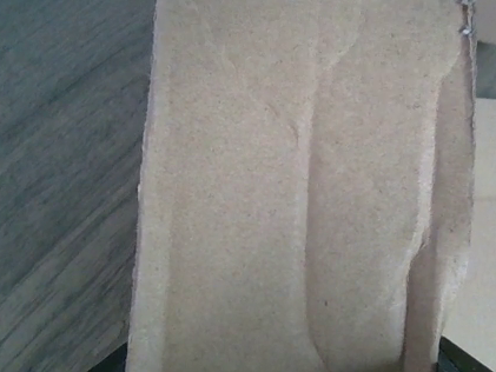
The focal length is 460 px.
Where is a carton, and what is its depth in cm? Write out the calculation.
Pixel: (306, 174)
Edge pixels: (139, 191), (469, 216)
Size in the image = sqrt((469 - 139)^2 + (216 - 191)^2) = 331 px
Real size ≈ 5.4 cm
Distance = focal length * real size / size in the image = 460 * 5.4 / 331 = 7.5 cm
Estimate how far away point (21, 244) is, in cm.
24.2
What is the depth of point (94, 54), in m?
0.265
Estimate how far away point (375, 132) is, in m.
0.080
